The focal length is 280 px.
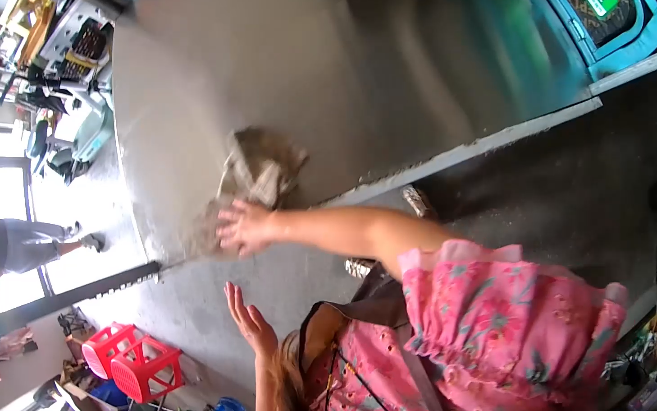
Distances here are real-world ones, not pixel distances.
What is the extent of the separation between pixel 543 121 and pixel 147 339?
7.850 feet

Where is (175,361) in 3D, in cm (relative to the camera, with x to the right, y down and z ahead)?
(-105.3, 103.0, 146.1)

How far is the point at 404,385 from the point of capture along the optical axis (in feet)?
0.577

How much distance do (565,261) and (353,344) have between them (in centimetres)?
143.3

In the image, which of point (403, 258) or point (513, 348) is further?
point (403, 258)

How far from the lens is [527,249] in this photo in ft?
3.844

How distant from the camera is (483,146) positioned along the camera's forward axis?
18.66 inches

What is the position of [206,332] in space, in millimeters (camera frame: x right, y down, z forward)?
(-764, 769, 1470)

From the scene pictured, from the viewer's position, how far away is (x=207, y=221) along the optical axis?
557 mm

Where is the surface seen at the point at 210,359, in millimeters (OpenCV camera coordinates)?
(-781, 981, 1492)

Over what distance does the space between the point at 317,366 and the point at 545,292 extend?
0.254 meters

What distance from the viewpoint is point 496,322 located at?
129mm

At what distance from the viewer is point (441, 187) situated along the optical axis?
1221 mm

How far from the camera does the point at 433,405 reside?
141 millimetres

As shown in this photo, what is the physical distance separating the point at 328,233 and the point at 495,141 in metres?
0.370

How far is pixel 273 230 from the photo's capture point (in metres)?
0.457

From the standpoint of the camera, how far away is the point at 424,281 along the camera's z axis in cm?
19.0

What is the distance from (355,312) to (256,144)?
1.222ft

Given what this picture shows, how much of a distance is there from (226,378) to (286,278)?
95.0 centimetres
